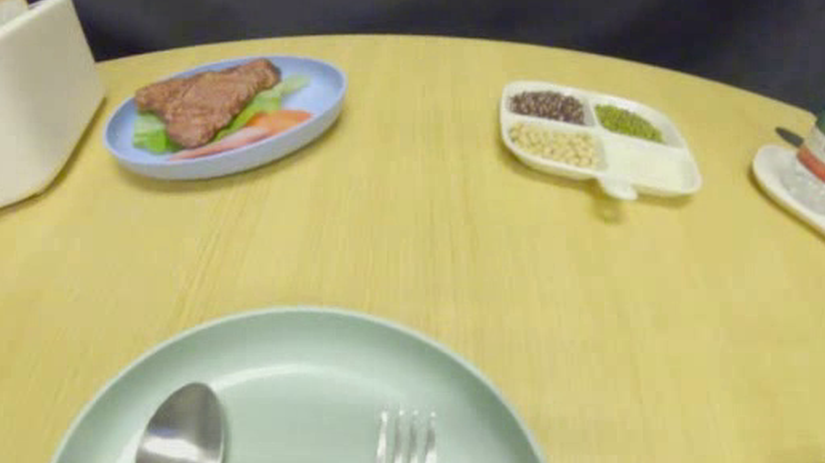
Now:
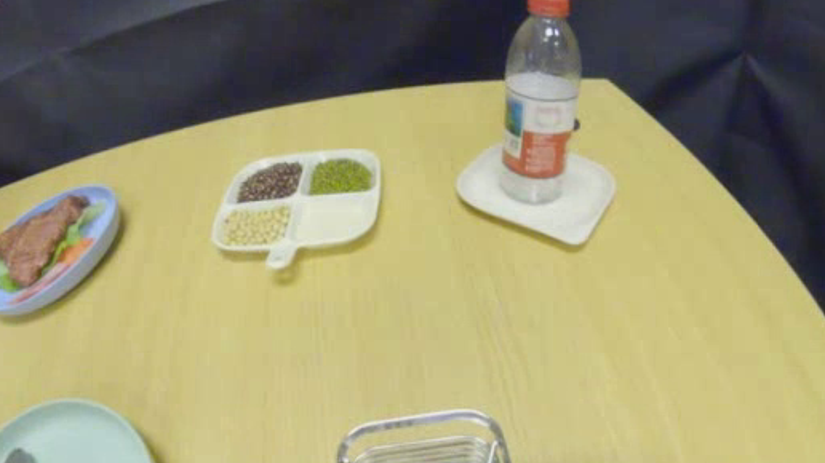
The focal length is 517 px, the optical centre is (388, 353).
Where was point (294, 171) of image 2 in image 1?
[574, 104]
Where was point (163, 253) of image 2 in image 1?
[414, 149]
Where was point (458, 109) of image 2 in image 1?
[705, 98]
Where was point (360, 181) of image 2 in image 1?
[656, 135]
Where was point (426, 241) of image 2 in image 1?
[738, 218]
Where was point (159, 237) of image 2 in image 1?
[400, 130]
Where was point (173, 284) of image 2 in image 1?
[445, 187]
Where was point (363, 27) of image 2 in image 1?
out of view
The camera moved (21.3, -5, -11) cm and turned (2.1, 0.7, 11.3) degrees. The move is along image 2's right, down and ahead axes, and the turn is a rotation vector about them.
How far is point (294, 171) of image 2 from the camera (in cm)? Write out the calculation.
Same point in image 1: (574, 104)
Lens distortion: too large to triangulate
Depth by eye ≈ 51.7 cm
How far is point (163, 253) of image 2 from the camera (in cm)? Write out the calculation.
Same point in image 1: (414, 149)
Lens distortion: too large to triangulate
Depth by eye ≈ 49.0 cm
